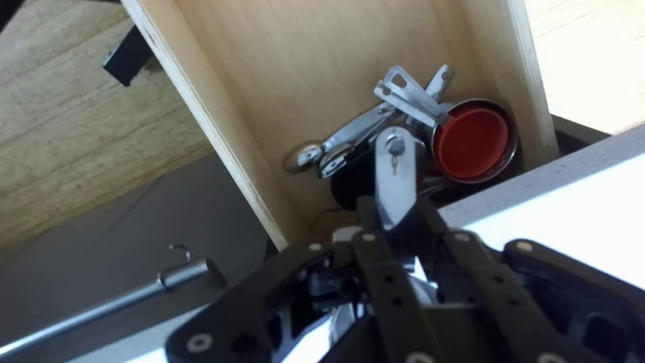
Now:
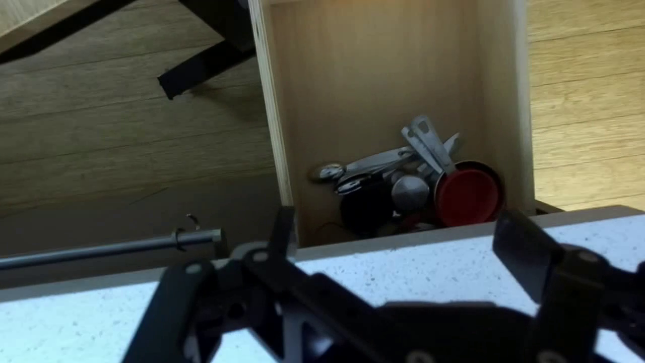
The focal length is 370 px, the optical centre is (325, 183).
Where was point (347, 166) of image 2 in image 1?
[325, 144]
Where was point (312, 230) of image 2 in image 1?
[311, 222]
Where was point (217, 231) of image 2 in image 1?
[203, 264]
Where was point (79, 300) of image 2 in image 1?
out of view
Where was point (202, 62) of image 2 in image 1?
hidden
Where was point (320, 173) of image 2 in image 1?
[298, 160]
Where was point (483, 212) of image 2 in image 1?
[493, 152]
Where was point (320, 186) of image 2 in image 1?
[301, 174]
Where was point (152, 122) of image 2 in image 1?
[121, 113]
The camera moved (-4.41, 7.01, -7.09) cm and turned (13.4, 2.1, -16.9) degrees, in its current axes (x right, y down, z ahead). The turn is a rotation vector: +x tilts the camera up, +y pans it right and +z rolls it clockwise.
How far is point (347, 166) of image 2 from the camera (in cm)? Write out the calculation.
Match in image 1: (325, 144)
Lens distortion: small
Corrected for the turn = (325, 144) rotated by (-13.4, -2.1, 16.9) degrees = (310, 229)
Parallax in y = 229 - 166 = 63 px
Pixels from centre = 229 - 183 = 46 px
Depth = (focal length * move down - pixels from centre * move ahead) / parallax = (370 * 7.01 - 46 * (-7.09)) / 63 = (2593.7 - (-326.14)) / 63 = 2919.84 / 63 = 46.3 cm
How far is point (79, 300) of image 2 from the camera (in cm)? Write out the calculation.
Match in image 1: out of view, so can't triangulate
Depth: about 33.5 cm
